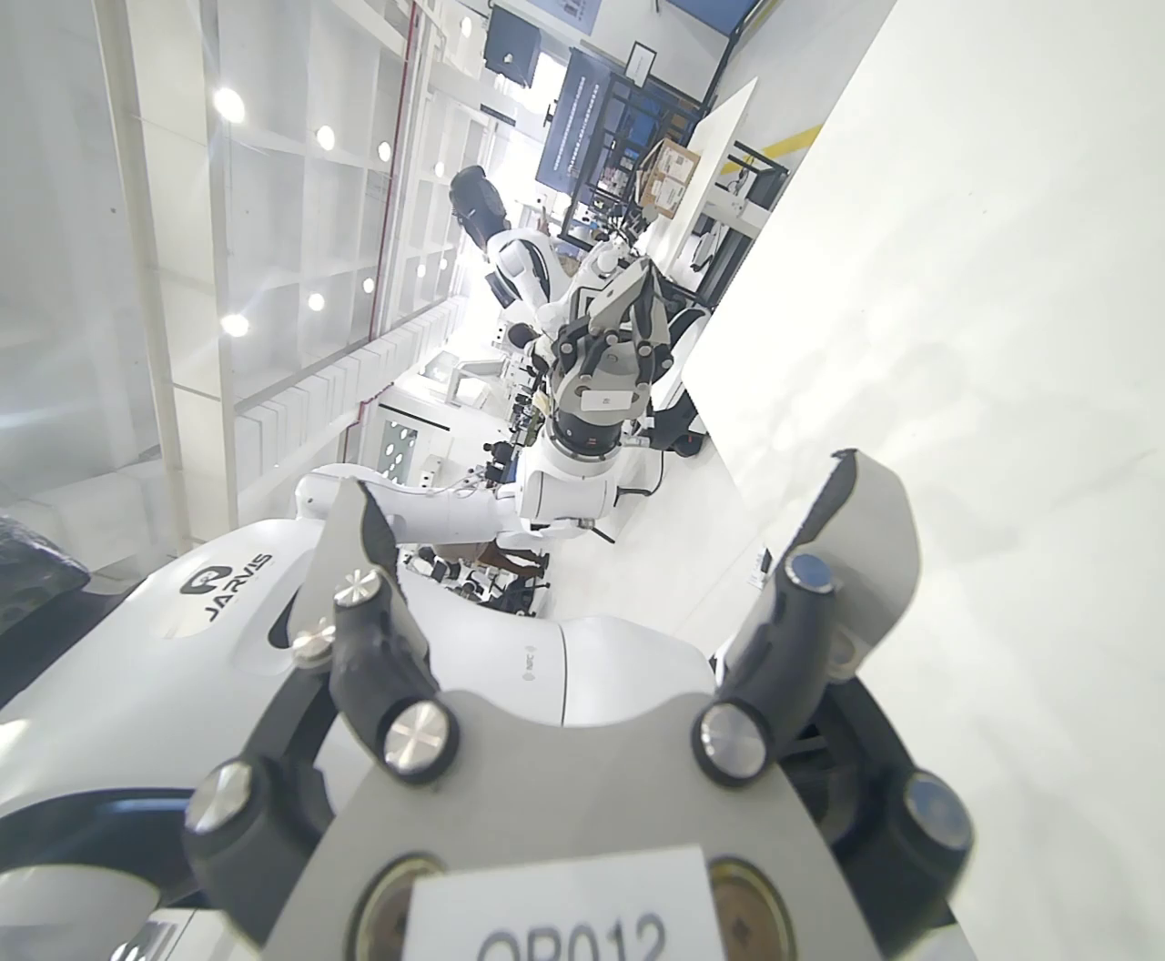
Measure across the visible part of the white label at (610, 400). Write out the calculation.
True span ≈ 3.9 cm
Endpoints: (581, 400), (632, 400)
Span in the image = 632 - 581 = 51 px
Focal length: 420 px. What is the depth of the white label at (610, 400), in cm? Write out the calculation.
Distance = focal length × true span / span in the image = 420 × 3.9 / 51 = 32.1 cm
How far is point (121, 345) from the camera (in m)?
2.881
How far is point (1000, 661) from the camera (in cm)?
18.5
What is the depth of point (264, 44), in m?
2.981
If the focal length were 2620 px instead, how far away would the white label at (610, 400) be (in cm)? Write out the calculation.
Distance = focal length × true span / span in the image = 2620 × 3.9 / 51 = 200.4 cm
